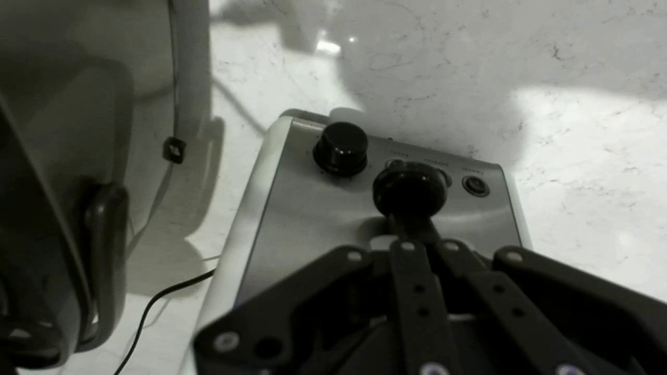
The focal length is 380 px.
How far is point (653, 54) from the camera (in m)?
0.20
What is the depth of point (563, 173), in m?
0.27
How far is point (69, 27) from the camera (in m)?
0.11
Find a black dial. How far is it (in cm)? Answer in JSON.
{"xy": [339, 152], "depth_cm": 19.3}
